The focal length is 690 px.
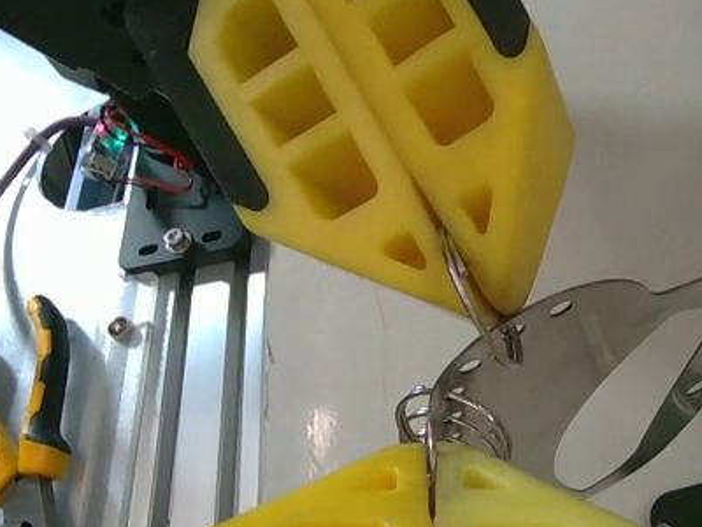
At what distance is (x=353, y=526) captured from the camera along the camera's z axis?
0.073 meters

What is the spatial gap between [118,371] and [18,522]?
7.4 cm

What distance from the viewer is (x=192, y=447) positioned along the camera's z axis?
309mm

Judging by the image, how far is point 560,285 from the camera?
0.295 metres

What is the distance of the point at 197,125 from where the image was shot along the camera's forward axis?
10.4 cm

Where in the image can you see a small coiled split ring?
(451, 422)

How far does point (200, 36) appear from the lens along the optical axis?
0.103 meters

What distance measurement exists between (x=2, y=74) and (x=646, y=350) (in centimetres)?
47.1

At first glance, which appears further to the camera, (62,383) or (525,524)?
(62,383)

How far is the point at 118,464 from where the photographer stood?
314mm

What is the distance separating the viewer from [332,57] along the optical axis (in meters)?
0.096

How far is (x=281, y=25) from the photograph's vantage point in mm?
103

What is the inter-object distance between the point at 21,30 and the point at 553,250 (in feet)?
0.778

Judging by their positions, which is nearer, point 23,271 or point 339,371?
point 339,371

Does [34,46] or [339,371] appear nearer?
[34,46]

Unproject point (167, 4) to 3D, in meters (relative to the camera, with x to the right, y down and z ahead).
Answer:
(-0.027, -0.039, 0.105)

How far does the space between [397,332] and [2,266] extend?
23.7cm

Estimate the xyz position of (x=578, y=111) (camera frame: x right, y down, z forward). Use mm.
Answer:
(117, -78, 341)
